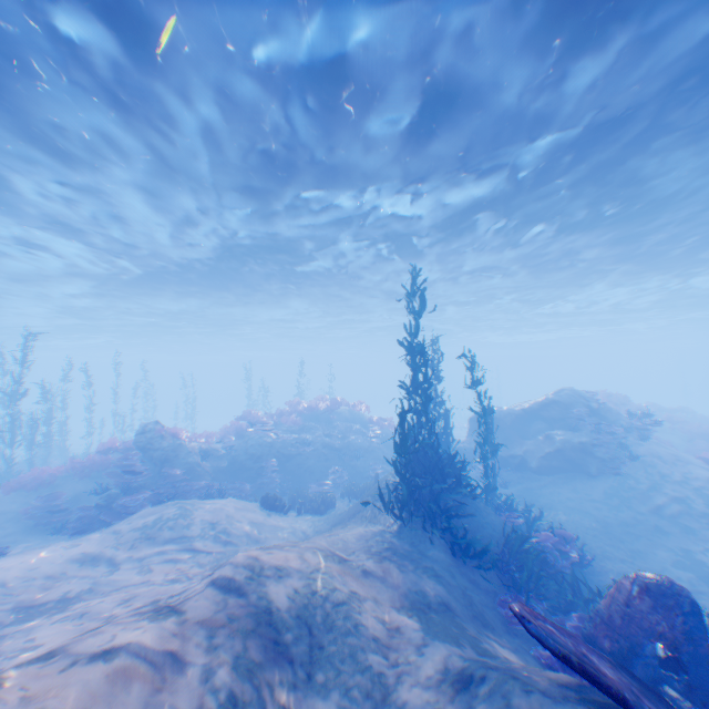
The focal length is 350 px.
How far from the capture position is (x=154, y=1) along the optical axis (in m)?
7.00

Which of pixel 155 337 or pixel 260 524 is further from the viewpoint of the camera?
pixel 155 337

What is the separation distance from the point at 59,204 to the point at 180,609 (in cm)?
1684

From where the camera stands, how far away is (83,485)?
1502 cm

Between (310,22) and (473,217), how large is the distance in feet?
35.8

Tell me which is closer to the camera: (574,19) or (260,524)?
(574,19)

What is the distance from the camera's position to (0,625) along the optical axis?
21.0 feet

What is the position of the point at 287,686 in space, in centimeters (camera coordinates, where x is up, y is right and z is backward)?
(-344, -69, -367)

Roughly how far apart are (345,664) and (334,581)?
1.18 m

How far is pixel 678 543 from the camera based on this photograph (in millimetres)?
11711

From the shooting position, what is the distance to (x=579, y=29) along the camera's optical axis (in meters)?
7.75

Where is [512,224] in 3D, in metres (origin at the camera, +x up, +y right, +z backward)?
(6.27, 7.61, -17.08)

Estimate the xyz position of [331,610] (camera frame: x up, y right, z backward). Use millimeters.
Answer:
(-3380, -299, -4672)

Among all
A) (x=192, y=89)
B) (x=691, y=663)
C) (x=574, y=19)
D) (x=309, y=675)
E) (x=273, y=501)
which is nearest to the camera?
(x=309, y=675)

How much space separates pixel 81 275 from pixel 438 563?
2642cm

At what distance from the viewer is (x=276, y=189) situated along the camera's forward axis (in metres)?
13.7

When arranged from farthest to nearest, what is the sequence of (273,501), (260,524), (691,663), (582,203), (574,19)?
(582,203) → (273,501) → (260,524) → (574,19) → (691,663)

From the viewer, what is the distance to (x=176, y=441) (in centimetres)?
1577

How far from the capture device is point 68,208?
577 inches

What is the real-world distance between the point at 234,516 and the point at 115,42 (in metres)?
12.6

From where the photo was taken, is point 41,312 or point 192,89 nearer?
point 192,89

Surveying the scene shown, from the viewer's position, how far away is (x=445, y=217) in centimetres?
1623

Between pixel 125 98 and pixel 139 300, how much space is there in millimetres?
23408
